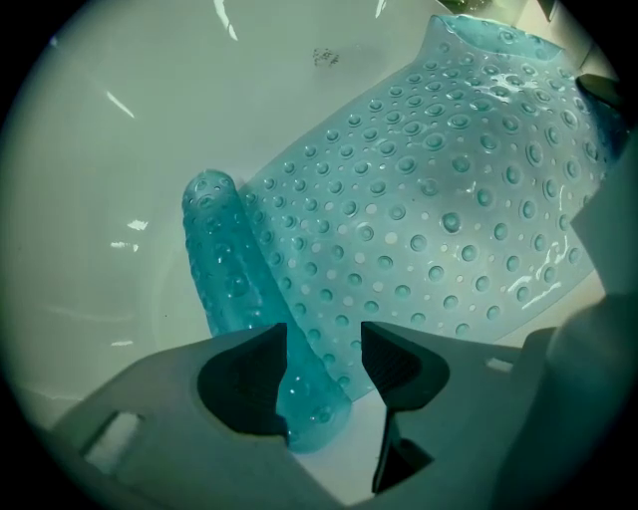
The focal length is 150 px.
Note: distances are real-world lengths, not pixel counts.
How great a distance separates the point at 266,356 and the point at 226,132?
29.9cm

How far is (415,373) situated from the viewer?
3.9cm

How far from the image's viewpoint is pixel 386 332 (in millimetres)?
64

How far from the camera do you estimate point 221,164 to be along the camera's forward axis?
213mm

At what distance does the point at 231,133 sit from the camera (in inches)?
7.28

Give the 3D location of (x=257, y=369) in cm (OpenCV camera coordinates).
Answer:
(-2.9, 5.2, 5.5)

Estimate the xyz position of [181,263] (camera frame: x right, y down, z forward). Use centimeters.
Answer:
(-22.5, 1.7, 19.2)

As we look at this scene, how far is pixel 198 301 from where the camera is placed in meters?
0.182

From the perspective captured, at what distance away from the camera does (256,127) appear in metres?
0.194

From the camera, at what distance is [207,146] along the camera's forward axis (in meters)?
0.182

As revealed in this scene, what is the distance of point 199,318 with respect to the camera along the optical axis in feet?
0.577

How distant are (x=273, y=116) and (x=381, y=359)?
32.2 centimetres

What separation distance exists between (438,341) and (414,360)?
0.60 inches

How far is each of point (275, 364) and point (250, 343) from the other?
1.08 inches

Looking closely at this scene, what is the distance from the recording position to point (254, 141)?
0.689 feet

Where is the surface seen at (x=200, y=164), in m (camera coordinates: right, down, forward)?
(-0.206, -0.152, 0.195)

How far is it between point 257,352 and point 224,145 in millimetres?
294
